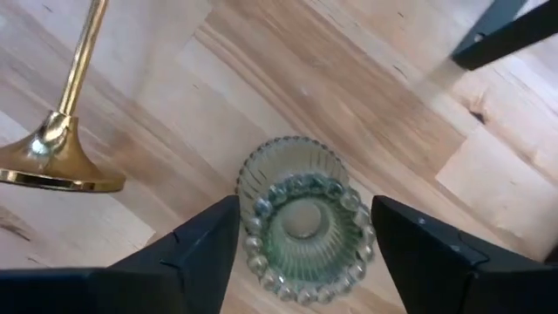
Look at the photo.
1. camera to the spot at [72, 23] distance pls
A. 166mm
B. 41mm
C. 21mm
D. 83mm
A. 166mm
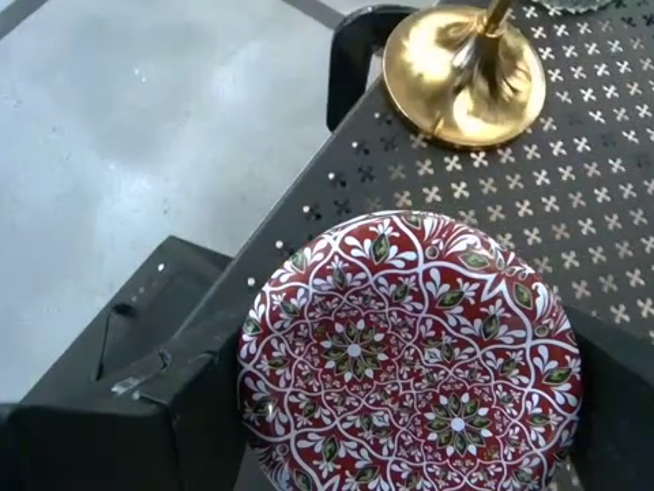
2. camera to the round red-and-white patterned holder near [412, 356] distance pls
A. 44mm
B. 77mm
B. 77mm
